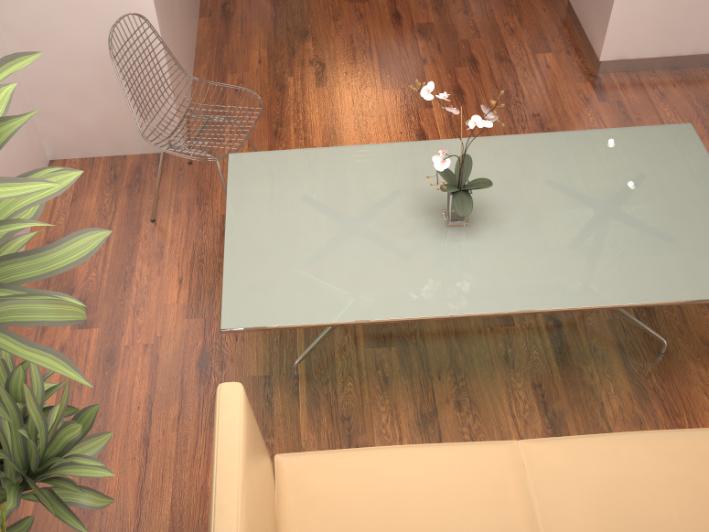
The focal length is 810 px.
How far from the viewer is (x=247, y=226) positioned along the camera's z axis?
2984mm

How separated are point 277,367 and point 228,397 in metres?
1.06

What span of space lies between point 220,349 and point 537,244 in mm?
1324

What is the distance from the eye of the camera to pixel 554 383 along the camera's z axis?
10.4ft

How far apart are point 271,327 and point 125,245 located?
1.37 meters

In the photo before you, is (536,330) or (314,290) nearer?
(314,290)

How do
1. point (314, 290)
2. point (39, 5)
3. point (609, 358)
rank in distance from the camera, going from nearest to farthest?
1. point (314, 290)
2. point (609, 358)
3. point (39, 5)

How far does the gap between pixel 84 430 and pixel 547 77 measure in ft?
12.2

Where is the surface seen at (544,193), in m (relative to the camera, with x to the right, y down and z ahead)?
(0.71, -0.27, 3.09)

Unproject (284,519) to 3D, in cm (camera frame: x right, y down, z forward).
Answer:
(-21, 75, 233)

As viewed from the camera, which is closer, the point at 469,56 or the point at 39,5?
the point at 39,5

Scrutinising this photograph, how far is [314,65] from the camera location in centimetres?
475

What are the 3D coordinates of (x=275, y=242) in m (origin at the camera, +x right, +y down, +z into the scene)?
(-0.29, -0.08, 2.92)

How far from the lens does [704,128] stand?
14.0 feet

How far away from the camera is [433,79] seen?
4.63 m

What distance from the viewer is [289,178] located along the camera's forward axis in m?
3.17

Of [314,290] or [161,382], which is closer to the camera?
[314,290]

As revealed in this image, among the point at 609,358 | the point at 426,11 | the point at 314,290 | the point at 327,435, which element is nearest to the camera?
the point at 314,290

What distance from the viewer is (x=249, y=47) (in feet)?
16.1

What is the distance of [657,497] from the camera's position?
2.35m

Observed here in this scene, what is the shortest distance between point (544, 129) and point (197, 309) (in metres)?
2.06

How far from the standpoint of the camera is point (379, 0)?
207 inches

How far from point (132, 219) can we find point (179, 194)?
0.28m
